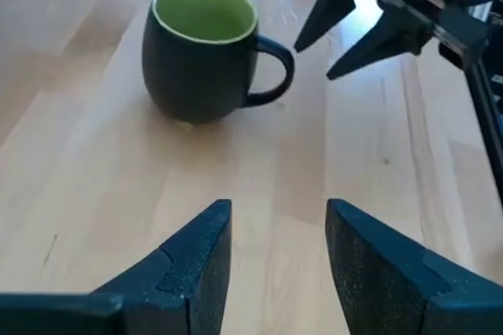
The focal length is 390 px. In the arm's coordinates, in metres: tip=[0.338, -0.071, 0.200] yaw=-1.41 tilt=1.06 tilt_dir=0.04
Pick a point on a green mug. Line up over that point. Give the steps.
Green mug: at (203, 50)
Spot straight below the gripper: below the picture
Error right in the picture ≈ -0.021 m
Error up in the picture ≈ 0.185 m
Picture right, in the arm's axes = (cos(yaw), sin(yaw)) = (cos(-1.41), sin(-1.41)) = (0.160, -0.987)
Picture up, in the arm's axes = (-sin(yaw), cos(yaw)) = (0.987, 0.160)
Move = error right × picture right + error up × picture up = -0.021 × (0.160, -0.987) + 0.185 × (0.987, 0.160) = (0.179, 0.050) m
Target = tip + move = (0.338, -0.071) + (0.179, 0.050) = (0.517, -0.021) m
Distance to move = √(0.179² + 0.050²) = 0.186 m
Lined up before moving (within 0.02 m)? 0.186 ≥ 0.02, so no
